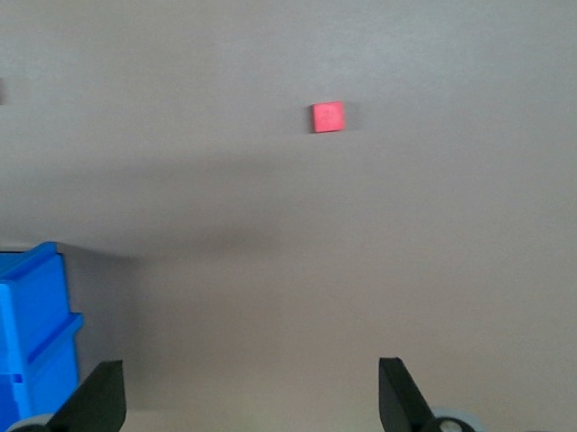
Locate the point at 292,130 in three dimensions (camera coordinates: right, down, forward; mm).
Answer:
(6, -114, 574)

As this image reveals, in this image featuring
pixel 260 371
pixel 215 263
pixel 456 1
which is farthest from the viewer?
pixel 260 371

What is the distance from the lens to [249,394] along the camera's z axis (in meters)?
0.687

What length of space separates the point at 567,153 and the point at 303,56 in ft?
1.207

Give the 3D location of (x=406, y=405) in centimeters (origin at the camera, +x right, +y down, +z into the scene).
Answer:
(3.2, 5.2, 11.8)

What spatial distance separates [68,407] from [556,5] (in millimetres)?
636

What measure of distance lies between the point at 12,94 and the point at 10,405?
17.65 inches

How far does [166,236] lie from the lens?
62.1 cm

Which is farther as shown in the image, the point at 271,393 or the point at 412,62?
the point at 271,393

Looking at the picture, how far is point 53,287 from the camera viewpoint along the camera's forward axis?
609 mm

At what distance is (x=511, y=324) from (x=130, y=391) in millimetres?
597

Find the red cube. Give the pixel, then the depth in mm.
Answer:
[327,116], 546 mm

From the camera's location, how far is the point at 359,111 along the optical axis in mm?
564

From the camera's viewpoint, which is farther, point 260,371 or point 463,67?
point 260,371

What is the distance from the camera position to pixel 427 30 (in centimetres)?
53.4

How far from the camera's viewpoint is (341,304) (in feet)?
2.097

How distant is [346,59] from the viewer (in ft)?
1.796

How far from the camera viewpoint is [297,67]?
55.2 cm
